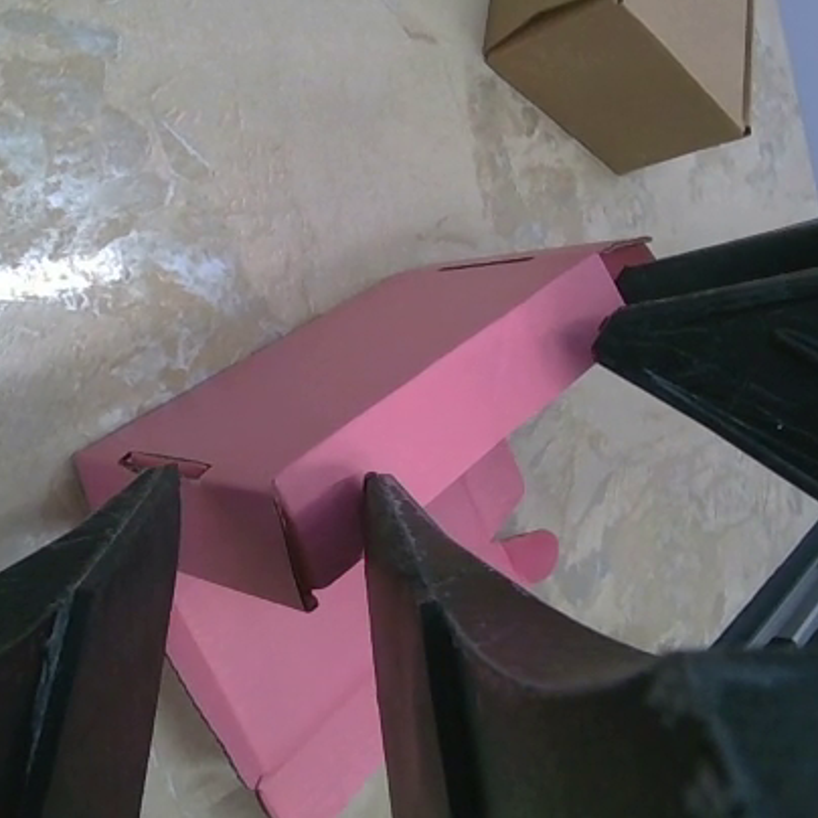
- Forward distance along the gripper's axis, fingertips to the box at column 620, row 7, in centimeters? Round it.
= 20
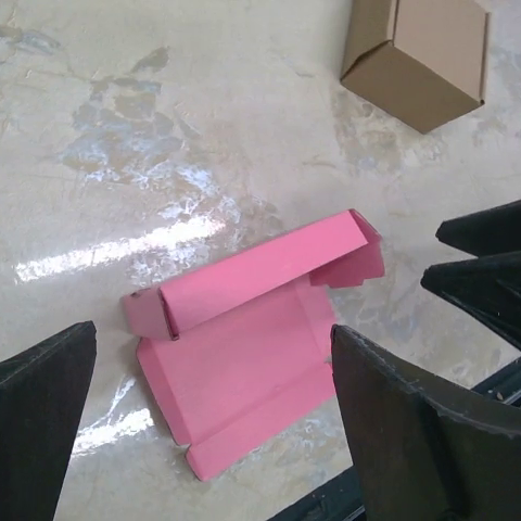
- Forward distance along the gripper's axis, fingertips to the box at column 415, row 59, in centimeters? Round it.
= 26
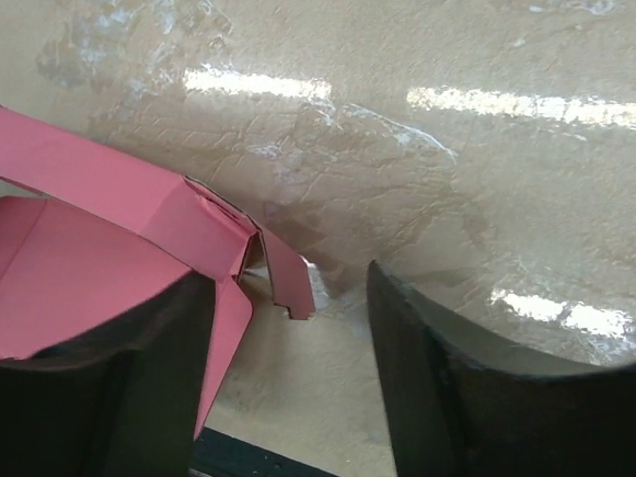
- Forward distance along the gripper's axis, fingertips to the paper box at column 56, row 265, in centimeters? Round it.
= 4
